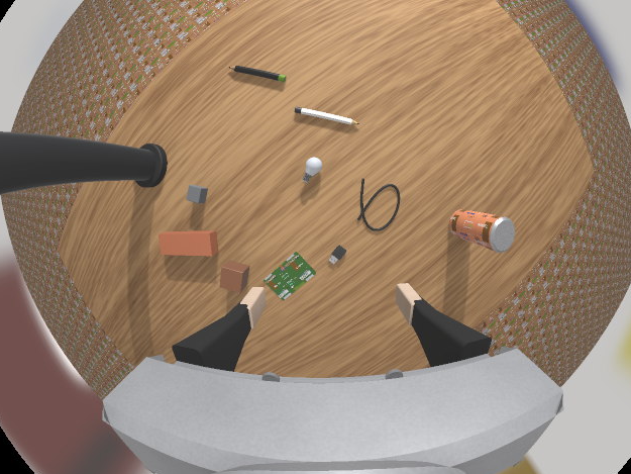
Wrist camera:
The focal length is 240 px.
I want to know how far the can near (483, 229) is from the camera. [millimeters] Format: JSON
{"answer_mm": 288}
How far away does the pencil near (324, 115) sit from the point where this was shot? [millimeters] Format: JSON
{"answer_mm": 361}
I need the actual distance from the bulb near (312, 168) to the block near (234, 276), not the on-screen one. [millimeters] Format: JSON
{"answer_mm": 222}
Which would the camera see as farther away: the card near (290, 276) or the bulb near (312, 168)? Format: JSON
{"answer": "card"}
